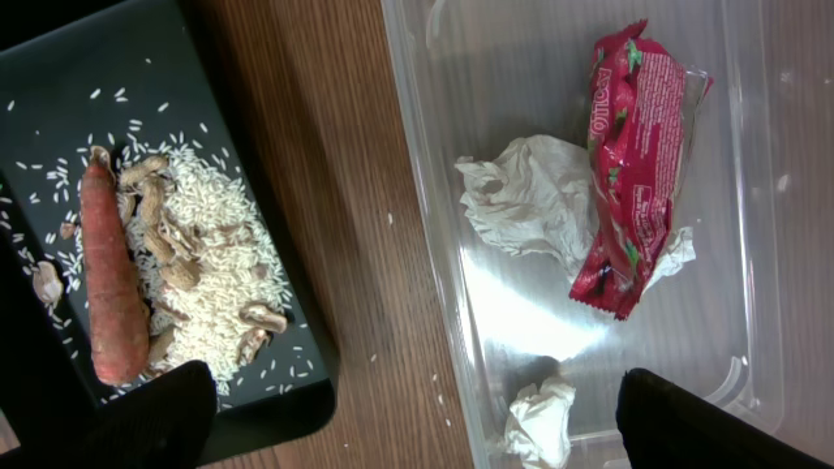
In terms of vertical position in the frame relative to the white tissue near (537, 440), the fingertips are further up.
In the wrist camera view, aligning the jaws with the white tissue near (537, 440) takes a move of 2.7 inches to the right and 5.5 inches down.
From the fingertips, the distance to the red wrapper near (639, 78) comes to 7.0 inches.
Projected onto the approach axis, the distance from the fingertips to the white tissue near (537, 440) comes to 3.7 inches.
